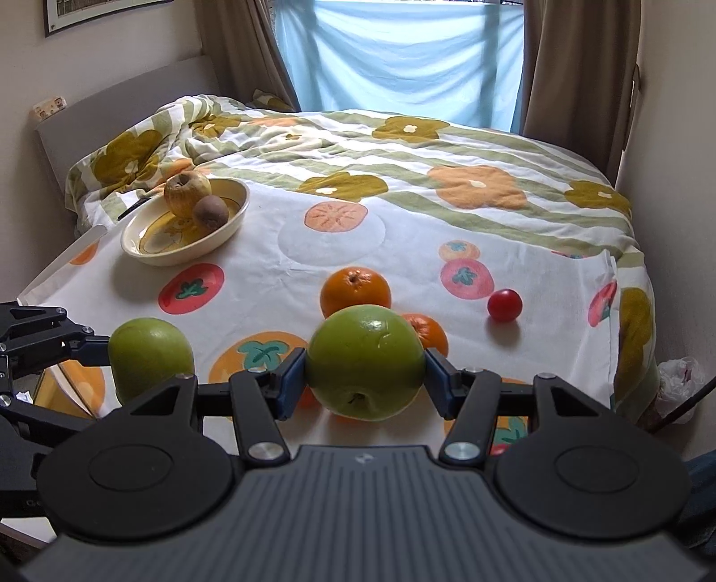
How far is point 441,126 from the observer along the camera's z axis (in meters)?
1.16

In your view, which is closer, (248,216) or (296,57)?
(248,216)

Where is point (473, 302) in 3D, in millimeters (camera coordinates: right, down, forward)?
(108, 27, 312)

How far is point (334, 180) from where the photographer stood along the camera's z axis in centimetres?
88.4

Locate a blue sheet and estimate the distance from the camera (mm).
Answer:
(403, 58), 1368 mm

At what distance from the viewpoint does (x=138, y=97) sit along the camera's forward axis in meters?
1.12

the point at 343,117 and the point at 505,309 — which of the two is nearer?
the point at 505,309

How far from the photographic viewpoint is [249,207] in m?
0.46

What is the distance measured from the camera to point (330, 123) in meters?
1.27

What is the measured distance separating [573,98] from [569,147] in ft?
0.74

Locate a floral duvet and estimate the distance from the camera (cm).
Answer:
[448, 170], 91.4 cm

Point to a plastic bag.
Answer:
(678, 376)

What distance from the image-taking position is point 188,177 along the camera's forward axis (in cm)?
41.7

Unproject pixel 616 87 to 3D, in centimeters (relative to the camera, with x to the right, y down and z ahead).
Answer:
(103.1, -75.9, 88.7)

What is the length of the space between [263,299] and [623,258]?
29.05 inches

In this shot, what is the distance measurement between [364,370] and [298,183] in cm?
87.9

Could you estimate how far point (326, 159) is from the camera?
1.05 m

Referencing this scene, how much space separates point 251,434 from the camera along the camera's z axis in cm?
6.0

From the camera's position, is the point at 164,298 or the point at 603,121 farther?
the point at 603,121

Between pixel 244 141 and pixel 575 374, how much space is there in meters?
1.30
